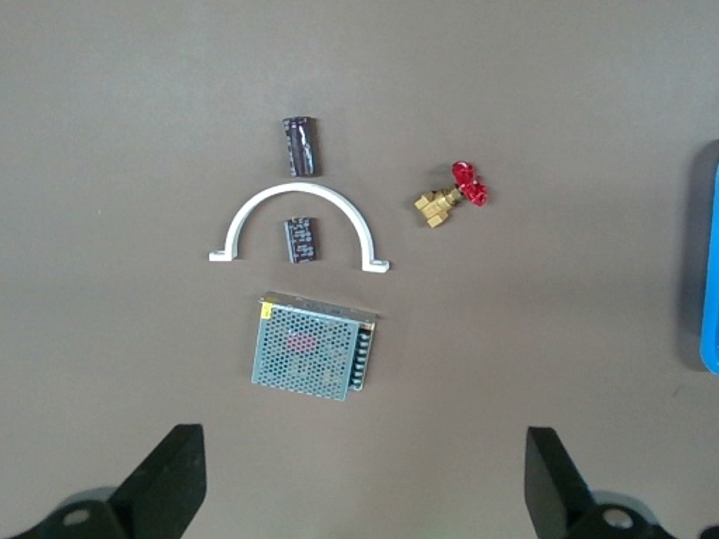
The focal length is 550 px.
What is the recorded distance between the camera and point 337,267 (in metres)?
0.63

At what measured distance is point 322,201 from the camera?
61.2cm

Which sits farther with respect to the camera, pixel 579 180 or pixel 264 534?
pixel 264 534

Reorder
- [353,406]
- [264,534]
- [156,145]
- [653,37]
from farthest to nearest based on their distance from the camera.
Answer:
[264,534] → [353,406] → [156,145] → [653,37]

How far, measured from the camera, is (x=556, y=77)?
55.1 centimetres

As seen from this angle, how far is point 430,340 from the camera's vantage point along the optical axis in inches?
25.08

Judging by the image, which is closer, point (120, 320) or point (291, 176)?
point (291, 176)

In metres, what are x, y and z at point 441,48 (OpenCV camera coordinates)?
(0.086, -0.232, 0.558)

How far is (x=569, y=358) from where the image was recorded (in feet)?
2.05

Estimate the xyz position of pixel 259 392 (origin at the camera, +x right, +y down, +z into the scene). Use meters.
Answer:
(-0.121, 0.149, 0.678)

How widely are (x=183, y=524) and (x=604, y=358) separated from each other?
1.911 ft

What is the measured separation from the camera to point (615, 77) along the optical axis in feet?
1.78

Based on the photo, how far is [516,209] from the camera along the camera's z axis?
0.59 meters

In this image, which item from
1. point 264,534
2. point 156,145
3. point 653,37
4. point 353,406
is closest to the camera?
point 653,37

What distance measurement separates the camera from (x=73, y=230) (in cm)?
65.4

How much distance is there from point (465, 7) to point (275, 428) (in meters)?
0.53

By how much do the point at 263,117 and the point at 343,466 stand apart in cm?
43.2

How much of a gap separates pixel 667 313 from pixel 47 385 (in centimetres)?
75.4

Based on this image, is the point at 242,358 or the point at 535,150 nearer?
the point at 535,150

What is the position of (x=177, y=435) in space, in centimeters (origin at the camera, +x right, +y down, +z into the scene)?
(-4.8, 4.4, 14.8)

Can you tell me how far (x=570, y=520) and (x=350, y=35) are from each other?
1.791ft

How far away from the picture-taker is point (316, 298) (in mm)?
640

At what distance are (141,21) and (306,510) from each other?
610 millimetres
